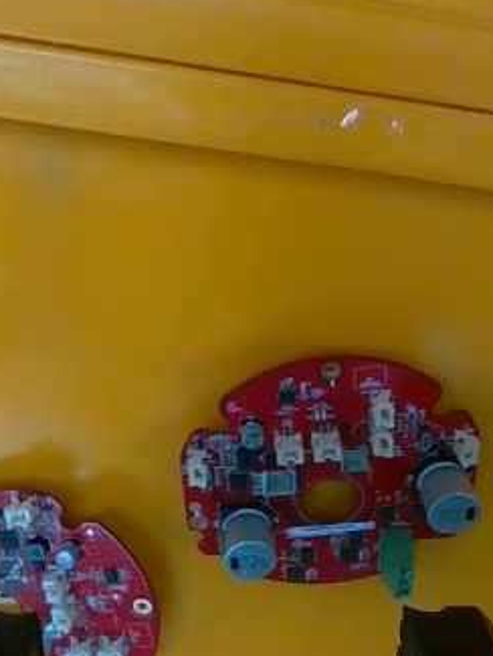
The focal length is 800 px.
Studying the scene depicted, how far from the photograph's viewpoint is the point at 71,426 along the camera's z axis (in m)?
0.253

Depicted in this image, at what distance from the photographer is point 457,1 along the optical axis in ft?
0.688

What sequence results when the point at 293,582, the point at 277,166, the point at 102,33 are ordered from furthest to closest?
the point at 293,582, the point at 277,166, the point at 102,33

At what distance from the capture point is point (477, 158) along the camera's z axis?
161 millimetres

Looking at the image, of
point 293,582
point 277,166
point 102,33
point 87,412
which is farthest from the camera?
point 293,582

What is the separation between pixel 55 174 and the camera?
0.221m

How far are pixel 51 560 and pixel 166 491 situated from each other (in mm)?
42

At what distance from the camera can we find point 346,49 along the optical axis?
5.97 inches

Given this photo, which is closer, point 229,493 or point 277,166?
point 277,166

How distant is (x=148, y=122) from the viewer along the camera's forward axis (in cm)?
15.5

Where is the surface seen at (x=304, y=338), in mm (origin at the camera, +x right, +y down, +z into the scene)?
(17, 3, 245)

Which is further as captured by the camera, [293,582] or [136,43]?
[293,582]

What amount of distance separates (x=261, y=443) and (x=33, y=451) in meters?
0.074

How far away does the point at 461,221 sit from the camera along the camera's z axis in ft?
0.765

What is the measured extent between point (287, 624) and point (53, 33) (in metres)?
0.218

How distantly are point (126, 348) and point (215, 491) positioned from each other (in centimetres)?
5.3

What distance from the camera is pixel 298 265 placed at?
23.6 centimetres

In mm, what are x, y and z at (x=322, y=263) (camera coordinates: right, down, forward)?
(22, -19, 236)

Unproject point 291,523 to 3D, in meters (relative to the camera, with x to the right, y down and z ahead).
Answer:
(0.014, 0.062, 0.261)

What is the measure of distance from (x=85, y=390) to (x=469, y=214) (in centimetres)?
12.8

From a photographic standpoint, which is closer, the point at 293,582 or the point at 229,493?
the point at 229,493

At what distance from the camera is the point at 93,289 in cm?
23.5

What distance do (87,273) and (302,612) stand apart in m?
0.142
